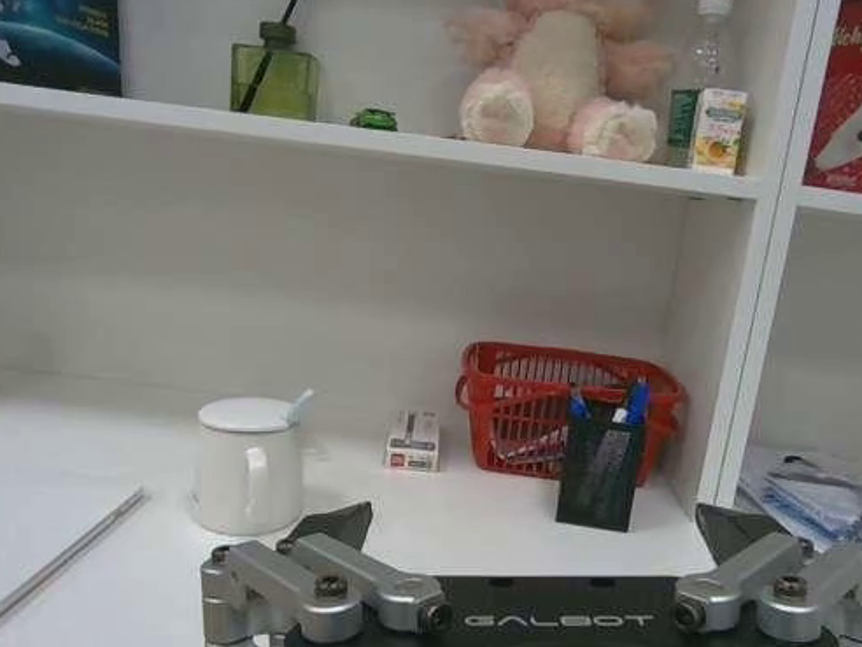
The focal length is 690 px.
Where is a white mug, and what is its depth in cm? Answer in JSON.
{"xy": [246, 465], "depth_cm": 55.8}
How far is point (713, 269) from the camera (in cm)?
73.5
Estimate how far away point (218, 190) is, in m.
0.86
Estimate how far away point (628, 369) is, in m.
0.90
